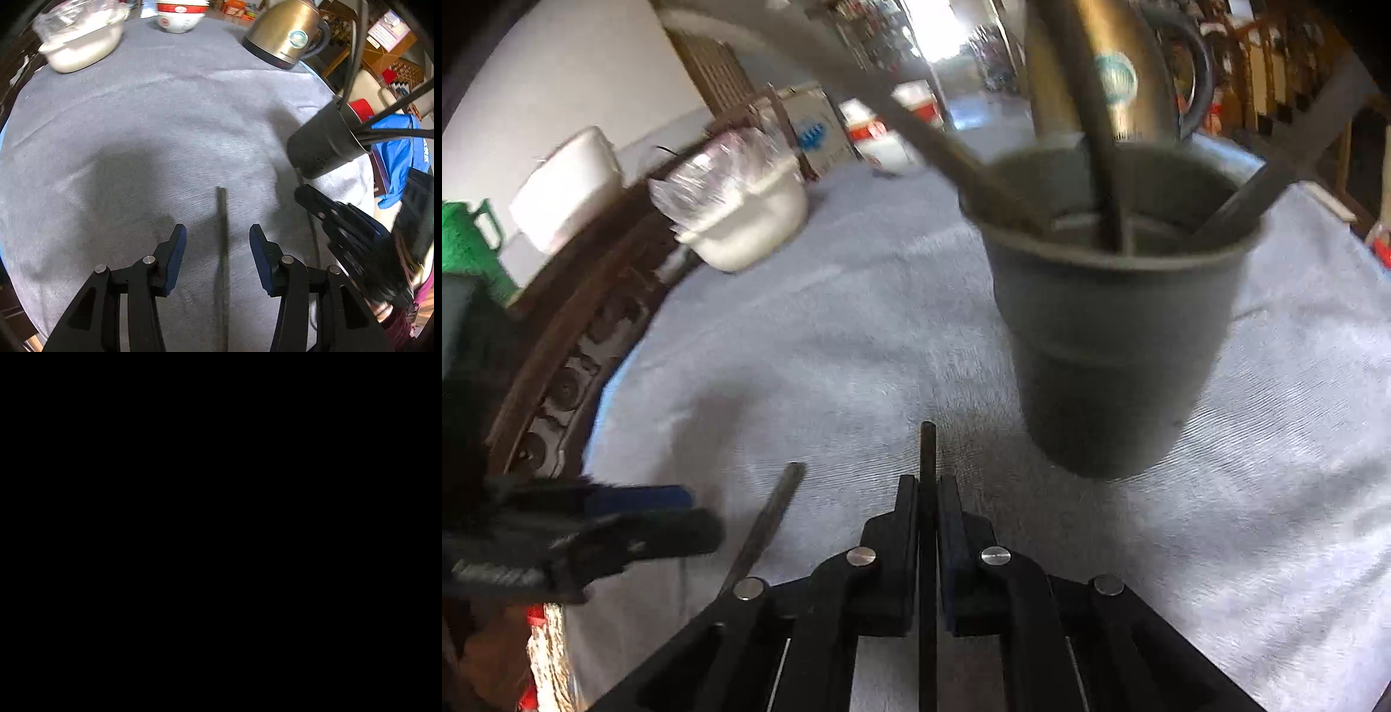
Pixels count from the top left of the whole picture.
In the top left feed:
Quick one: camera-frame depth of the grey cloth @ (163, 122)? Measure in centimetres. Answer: Estimated at 17.7 cm.
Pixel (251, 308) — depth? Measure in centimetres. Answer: Its depth is about 13.9 cm.
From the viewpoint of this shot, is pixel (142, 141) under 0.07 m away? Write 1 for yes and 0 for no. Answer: 0
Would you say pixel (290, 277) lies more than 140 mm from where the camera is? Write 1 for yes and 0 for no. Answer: 0
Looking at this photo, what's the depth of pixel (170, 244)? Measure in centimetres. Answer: The depth is 9.7 cm.
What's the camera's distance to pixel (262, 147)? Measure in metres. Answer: It's roughly 0.205 m from the lens.
